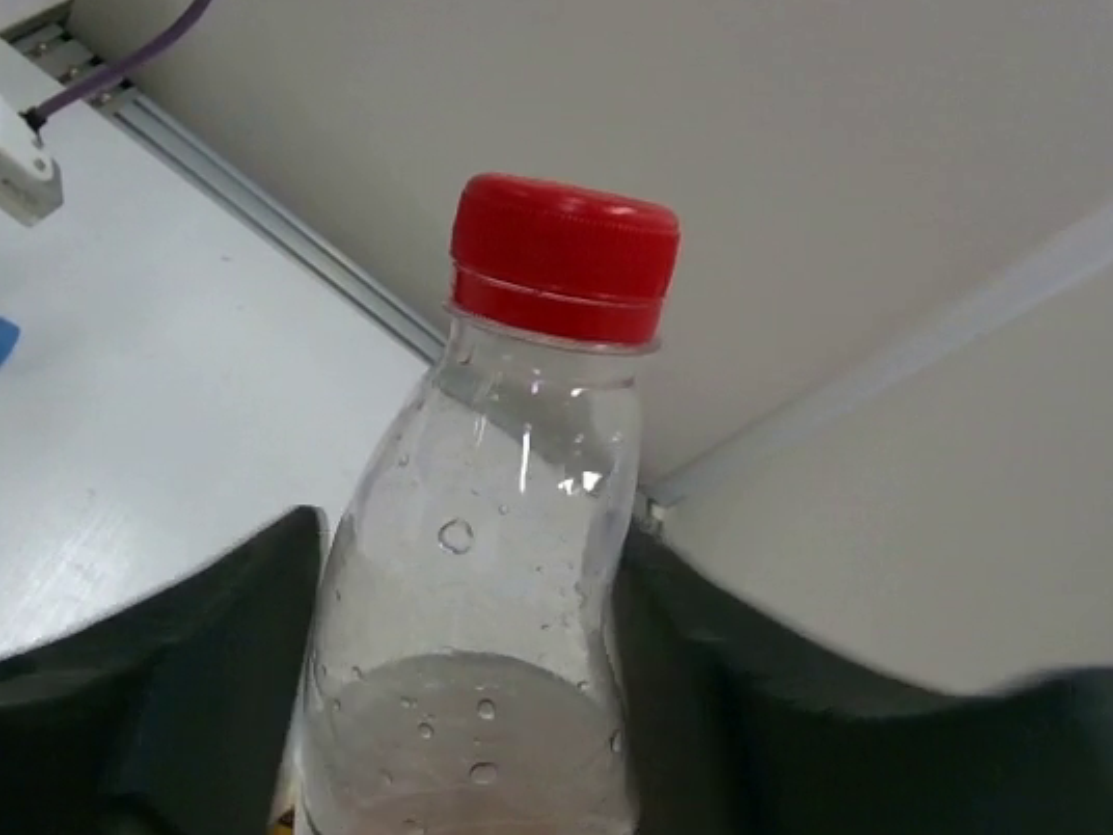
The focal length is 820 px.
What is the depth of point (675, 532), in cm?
86.3
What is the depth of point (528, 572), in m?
0.117
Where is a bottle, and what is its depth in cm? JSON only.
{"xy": [466, 794], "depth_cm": 11.8}
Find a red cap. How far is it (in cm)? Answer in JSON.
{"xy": [563, 262], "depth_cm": 10.5}
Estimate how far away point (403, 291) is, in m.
0.815
